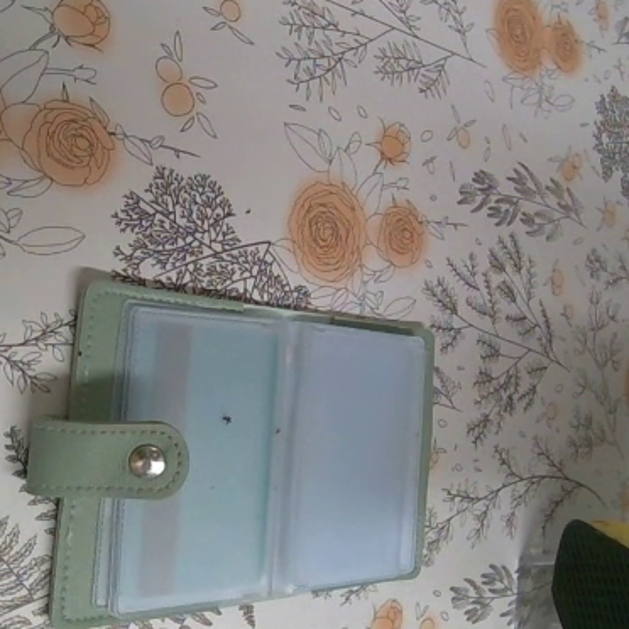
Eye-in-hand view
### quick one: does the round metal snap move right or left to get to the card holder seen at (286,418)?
right

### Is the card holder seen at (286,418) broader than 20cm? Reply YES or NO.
NO

